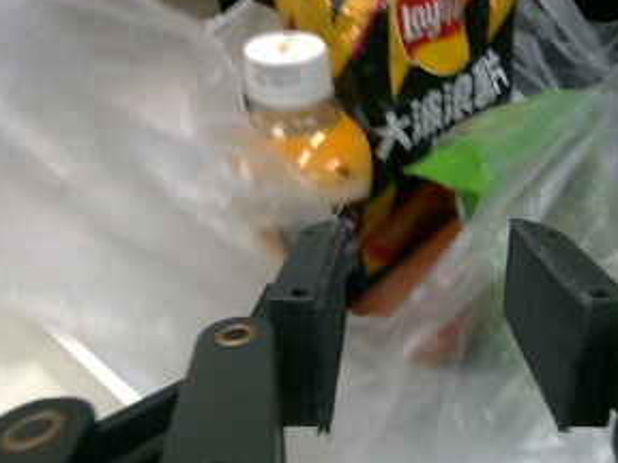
- How wide must the gripper open to fit around the bottle cap at (288, 61), in cm?
- That'd be about 2.9 centimetres.
- From where this photo was taken, how far away is the bottle cap at (288, 61), in cm?
- Maybe 15.9 centimetres.
